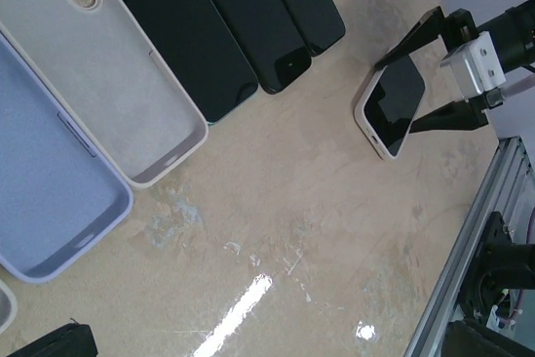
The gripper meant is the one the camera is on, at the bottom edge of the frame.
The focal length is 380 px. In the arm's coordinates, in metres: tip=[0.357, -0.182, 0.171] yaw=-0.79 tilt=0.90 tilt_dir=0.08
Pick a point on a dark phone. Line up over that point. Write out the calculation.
Dark phone: pixel (251, 7)
Going straight down, the gripper lands at: (95, 312)
Gap right in the picture ≈ 0.102 m
Gap up in the picture ≈ 0.242 m
Picture right, in the arm's axes = (cos(yaw), sin(yaw)) = (cos(-0.79), sin(-0.79)) = (0.704, -0.710)
Picture up, in the arm's axes = (-sin(yaw), cos(yaw)) = (0.710, 0.704)
Move = gap right * picture right + gap up * picture up = 0.102 * (0.704, -0.710) + 0.242 * (0.710, 0.704) = (0.244, 0.098) m
Target = tip + move = (0.357, -0.182) + (0.244, 0.098) = (0.601, -0.084) m
Length of the move = sqrt(0.244^2 + 0.098^2) = 0.263 m
Already lined up (within 0.02 m)? 0.263 >= 0.02, so no
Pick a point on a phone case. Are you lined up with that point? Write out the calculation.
Phone case: pixel (67, 22)
Going straight down, the gripper lands at: (95, 312)
Gap right in the picture ≈ -0.031 m
Gap up in the picture ≈ 0.170 m
Picture right, in the arm's axes = (cos(yaw), sin(yaw)) = (cos(-0.79), sin(-0.79)) = (0.704, -0.710)
Picture up, in the arm's axes = (-sin(yaw), cos(yaw)) = (0.710, 0.704)
Move = gap right * picture right + gap up * picture up = -0.031 * (0.704, -0.710) + 0.170 * (0.710, 0.704) = (0.099, 0.142) m
Target = tip + move = (0.357, -0.182) + (0.099, 0.142) = (0.456, -0.040) m
Length of the move = sqrt(0.099^2 + 0.142^2) = 0.173 m
Lined up (within 0.02 m)? 0.173 >= 0.02, so no
